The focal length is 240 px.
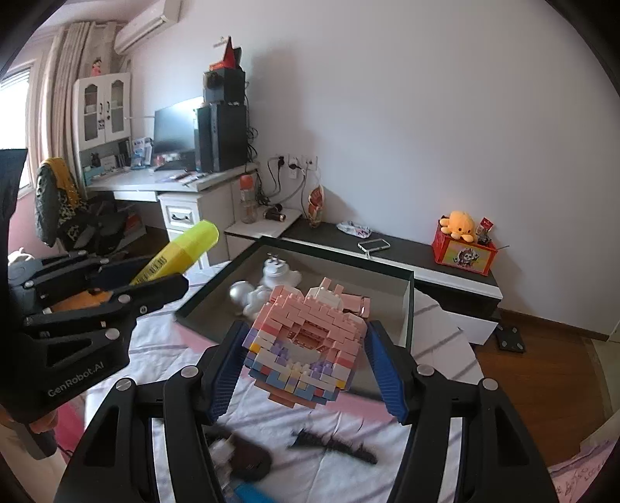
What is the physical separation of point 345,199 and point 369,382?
114.3cm

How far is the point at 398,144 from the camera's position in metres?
1.018

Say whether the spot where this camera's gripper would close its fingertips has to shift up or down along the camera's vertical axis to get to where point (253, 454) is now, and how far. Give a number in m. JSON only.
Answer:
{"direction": "down", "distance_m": 0.140}

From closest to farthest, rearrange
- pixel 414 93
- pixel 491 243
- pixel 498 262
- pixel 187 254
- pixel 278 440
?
1. pixel 187 254
2. pixel 278 440
3. pixel 414 93
4. pixel 491 243
5. pixel 498 262

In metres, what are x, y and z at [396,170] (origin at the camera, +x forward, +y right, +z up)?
(1.089, 0.467, 0.483)

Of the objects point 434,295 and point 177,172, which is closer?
point 434,295

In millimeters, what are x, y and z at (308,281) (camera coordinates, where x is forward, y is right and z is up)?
(402, 5, -26)

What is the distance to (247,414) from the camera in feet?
0.693

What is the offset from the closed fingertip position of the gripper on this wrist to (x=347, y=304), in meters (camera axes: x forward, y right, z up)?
(0.171, 0.052, -0.014)

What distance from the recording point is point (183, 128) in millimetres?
1175

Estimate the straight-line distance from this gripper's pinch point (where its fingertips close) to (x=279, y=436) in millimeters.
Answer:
152

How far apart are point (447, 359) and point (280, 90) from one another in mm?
1376

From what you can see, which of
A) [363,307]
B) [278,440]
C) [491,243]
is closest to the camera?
[278,440]

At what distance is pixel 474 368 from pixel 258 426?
0.949 feet

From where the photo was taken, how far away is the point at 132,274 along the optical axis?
0.420 ft

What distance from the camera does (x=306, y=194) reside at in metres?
1.322

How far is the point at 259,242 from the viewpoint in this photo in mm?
416

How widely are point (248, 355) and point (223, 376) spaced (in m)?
0.014

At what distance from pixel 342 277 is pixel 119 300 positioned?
346 millimetres

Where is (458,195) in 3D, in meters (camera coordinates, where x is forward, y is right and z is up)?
(1.028, 0.800, 0.366)

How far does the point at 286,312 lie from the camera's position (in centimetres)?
9.8

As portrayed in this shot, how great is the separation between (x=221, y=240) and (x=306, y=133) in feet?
2.387

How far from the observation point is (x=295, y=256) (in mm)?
417

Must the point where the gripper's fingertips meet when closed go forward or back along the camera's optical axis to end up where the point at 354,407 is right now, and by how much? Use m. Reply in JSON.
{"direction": "forward", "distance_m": 0.074}

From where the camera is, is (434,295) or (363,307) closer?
(363,307)

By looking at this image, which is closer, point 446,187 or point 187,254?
point 187,254

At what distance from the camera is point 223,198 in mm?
1107
